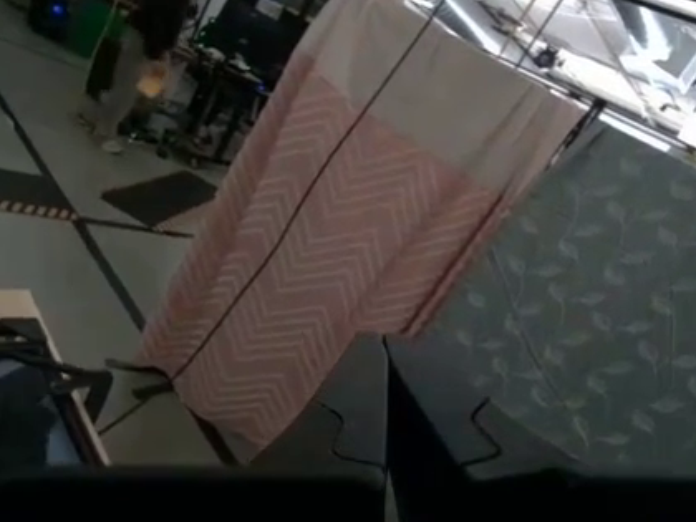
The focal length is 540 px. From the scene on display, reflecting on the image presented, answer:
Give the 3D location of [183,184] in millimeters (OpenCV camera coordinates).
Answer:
(-1317, -607, 4239)

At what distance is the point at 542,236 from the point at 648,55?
2052 millimetres

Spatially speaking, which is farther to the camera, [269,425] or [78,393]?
[269,425]

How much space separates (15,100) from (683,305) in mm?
4393

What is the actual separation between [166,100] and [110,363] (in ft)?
10.709

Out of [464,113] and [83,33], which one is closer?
[464,113]

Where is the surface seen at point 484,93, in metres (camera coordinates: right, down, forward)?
(0.428, -0.525, 1.693)

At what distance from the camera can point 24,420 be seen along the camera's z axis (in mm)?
409

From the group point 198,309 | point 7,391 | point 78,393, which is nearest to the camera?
point 7,391

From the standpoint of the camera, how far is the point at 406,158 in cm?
177.4

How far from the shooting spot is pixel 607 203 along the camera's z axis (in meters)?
1.612

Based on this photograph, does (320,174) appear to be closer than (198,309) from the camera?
Yes

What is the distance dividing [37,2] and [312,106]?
190.49 inches

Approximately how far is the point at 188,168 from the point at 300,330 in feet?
10.171

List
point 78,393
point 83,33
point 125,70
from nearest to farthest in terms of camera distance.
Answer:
point 78,393 → point 125,70 → point 83,33

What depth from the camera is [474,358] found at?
1.775 metres

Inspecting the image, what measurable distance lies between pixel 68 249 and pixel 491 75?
2.213m

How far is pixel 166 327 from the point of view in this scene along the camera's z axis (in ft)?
7.216

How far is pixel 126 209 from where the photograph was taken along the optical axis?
338.1 centimetres

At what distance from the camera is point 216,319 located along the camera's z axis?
2.083m

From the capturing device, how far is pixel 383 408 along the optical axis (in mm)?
72

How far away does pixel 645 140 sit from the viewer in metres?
1.578

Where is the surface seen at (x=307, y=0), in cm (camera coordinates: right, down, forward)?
(-37.5, -237.2, 485.7)
